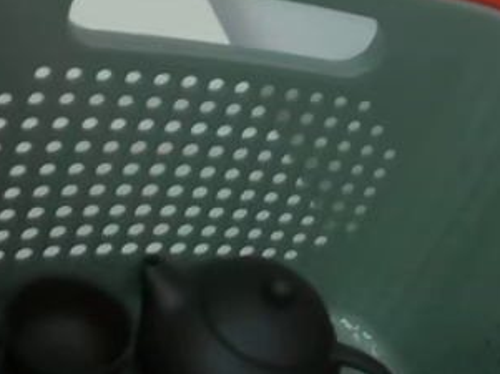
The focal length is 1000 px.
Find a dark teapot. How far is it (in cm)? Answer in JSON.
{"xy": [241, 354], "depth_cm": 36.7}
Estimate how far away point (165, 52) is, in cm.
33.9
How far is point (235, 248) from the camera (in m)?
0.417
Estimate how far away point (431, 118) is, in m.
0.401
